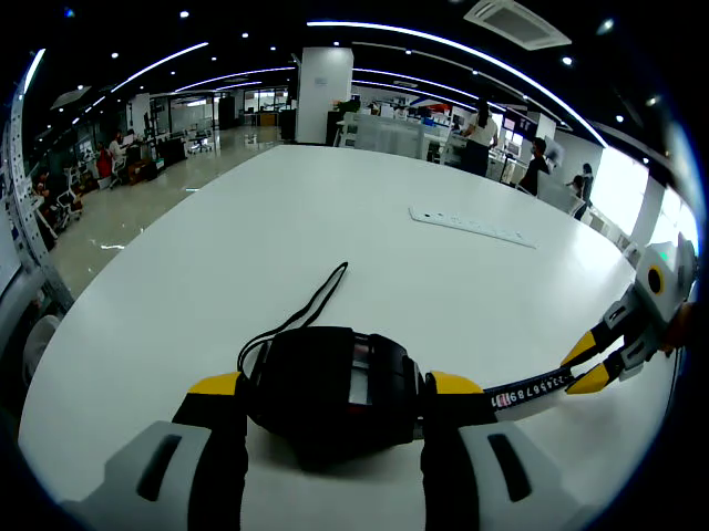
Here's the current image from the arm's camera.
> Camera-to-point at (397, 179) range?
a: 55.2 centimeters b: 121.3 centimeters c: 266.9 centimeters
a
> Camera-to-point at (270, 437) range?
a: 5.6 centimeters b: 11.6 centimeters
b
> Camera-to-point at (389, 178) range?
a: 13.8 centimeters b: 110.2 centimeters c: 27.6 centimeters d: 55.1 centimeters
d
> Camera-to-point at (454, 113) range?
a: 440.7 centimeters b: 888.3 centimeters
a
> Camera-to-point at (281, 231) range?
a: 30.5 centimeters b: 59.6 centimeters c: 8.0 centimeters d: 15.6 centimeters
a
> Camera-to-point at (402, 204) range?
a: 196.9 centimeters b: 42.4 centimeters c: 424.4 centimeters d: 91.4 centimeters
b
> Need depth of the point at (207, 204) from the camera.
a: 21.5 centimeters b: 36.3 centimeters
b
